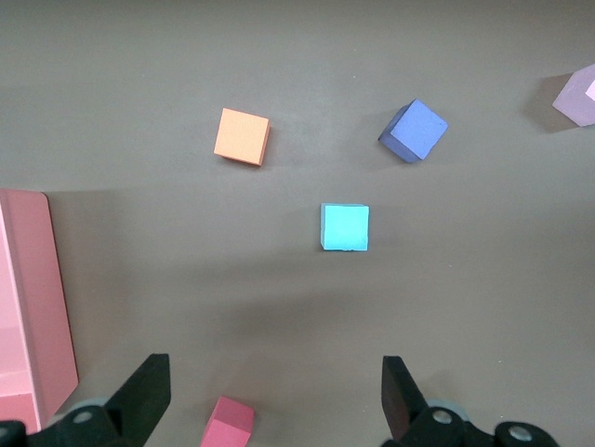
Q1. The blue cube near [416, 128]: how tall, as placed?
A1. I'd say 0.063 m.

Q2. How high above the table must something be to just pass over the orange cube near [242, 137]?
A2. Its top is 0.064 m up.

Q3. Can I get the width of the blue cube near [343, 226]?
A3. Just about 0.063 m.

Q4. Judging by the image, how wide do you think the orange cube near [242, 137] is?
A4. About 0.062 m.

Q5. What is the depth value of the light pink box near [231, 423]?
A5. The light pink box near [231, 423] sits about 0.518 m away.

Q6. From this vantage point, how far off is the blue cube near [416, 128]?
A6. Looks like 0.479 m.

